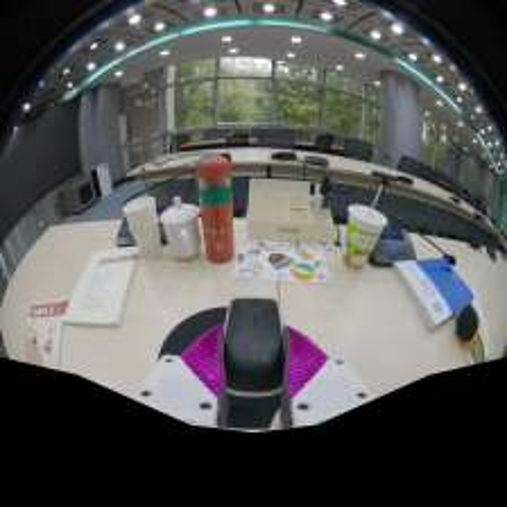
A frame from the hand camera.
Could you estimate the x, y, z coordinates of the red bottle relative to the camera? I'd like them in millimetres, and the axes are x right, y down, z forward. (-71, -142, 328)
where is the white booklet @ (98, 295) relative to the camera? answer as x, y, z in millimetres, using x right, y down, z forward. (-342, 94, 326)
